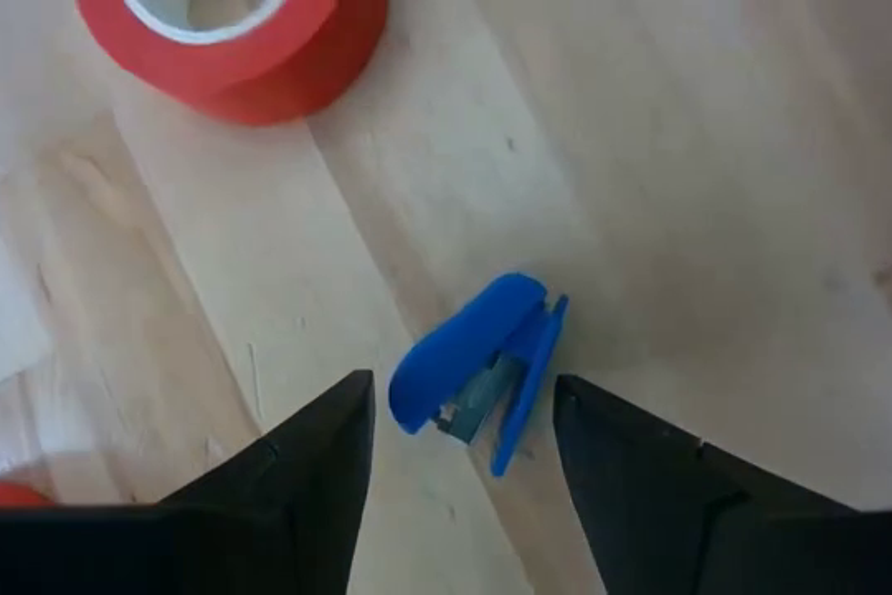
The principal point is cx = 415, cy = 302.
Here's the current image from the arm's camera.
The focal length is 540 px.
What move, in cm along the camera axes (x right, y down, z forward), would bring the gripper's fingertips exactly to the blue stapler? (0.3, -0.7, 0.0)
Vector, fingertips to the red tape roll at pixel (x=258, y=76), camera axes x right, y down, z forward, cm. (-4.0, -6.2, -0.8)
